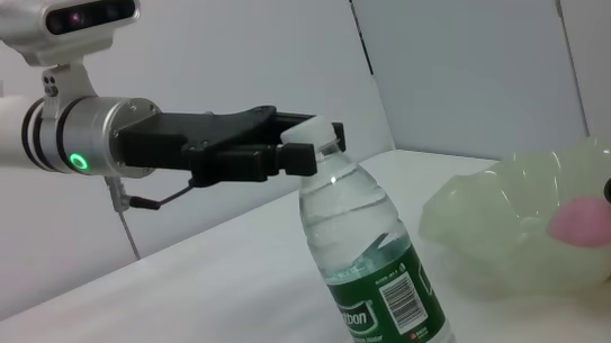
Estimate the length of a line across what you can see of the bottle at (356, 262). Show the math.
Real span ≈ 5.8 cm
Edge pixels: (323, 277), (409, 239)
Apparent span = √((409 - 323)² + (277 - 239)²) = 94 px
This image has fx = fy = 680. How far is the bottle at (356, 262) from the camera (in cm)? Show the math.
Distance = focal length · real span / apparent span = 680 · 5.8 / 94 = 42.0 cm
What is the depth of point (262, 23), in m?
0.94
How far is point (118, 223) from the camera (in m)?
0.87
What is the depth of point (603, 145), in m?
0.61
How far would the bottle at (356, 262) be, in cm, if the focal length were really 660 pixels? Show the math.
Distance = focal length · real span / apparent span = 660 · 5.8 / 94 = 40.7 cm
